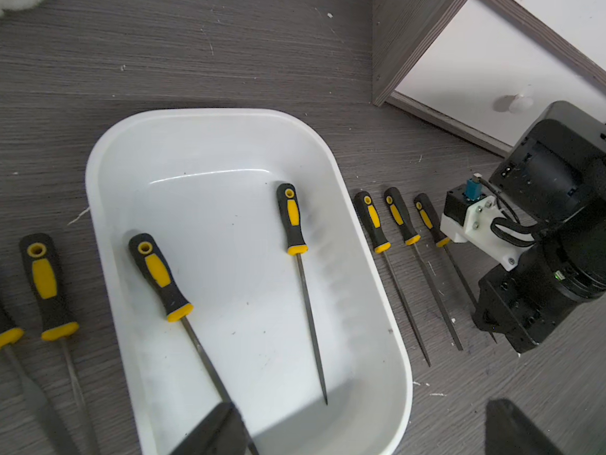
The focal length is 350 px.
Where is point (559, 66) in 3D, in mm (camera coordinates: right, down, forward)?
(290, -171, 348)

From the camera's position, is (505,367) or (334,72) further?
(334,72)

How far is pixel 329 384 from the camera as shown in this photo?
0.917 feet

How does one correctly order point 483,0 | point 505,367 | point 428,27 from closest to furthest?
point 483,0
point 428,27
point 505,367

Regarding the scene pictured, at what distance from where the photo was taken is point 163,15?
1.155 ft

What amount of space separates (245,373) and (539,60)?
416 millimetres

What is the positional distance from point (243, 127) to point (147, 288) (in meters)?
0.129

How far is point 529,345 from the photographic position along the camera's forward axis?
0.256m

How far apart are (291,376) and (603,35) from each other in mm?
429

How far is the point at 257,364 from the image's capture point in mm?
265

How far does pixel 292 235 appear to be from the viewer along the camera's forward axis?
0.980 feet

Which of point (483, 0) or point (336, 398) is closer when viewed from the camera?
point (336, 398)

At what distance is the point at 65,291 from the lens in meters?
0.246

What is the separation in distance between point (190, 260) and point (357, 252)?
12.5 centimetres

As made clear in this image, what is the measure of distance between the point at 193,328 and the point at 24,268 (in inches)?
3.97

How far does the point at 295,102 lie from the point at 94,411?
0.295m

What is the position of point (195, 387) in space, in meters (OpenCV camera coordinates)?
(-0.069, 0.100, 0.245)

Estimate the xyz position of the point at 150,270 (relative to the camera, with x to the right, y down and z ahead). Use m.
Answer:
(-0.098, 0.027, 0.250)

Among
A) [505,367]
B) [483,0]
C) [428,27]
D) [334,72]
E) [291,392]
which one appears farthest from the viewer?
[334,72]

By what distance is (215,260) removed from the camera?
0.924 feet

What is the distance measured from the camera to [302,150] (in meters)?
0.290

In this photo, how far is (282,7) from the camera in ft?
1.385
